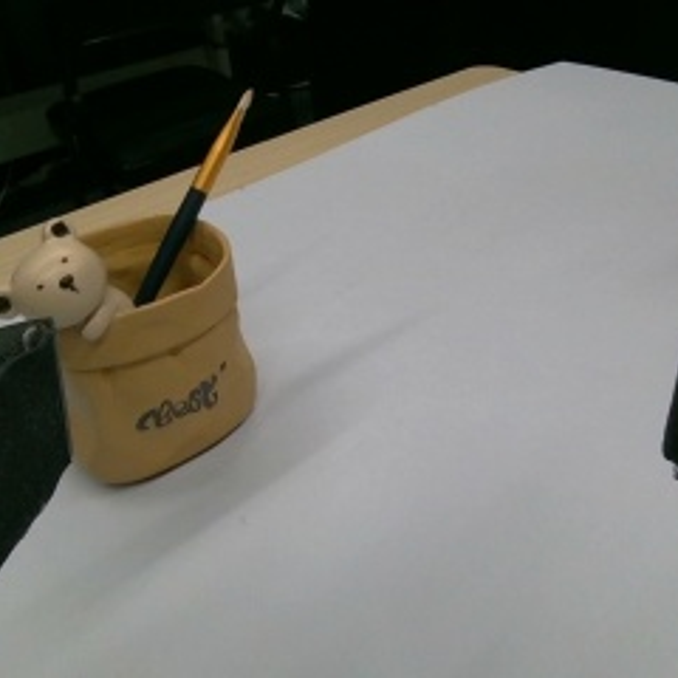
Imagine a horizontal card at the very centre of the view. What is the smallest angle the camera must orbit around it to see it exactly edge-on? 40 degrees
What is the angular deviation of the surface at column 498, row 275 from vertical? 90 degrees
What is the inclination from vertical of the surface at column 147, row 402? 4 degrees
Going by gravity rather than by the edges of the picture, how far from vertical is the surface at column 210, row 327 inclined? 1 degree
